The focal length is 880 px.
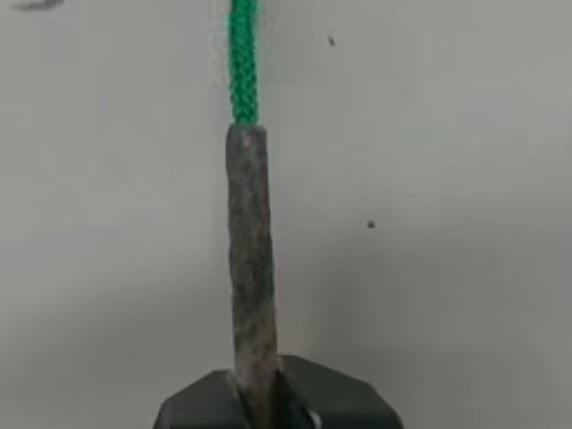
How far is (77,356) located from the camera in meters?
0.101

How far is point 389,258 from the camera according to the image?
0.355ft

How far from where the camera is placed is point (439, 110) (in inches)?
4.48

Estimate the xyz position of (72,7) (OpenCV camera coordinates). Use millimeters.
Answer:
(-27, -26, 110)

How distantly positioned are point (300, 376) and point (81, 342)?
0.028 m

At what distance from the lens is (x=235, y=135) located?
102 millimetres

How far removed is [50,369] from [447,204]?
0.172 feet

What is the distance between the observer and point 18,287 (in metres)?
0.103

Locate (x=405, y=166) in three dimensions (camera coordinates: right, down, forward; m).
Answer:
(0.014, -0.006, 0.111)

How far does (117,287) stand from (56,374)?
1.3 cm

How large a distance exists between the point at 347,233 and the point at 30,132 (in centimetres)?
4.1

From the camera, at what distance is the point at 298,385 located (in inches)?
3.38

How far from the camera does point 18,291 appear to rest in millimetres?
103

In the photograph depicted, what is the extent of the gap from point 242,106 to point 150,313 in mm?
28

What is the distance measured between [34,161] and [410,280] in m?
0.048

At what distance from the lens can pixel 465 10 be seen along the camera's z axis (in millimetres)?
117

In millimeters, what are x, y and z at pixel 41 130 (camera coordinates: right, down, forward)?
(-30, -10, 107)

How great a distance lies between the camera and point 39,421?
99 mm
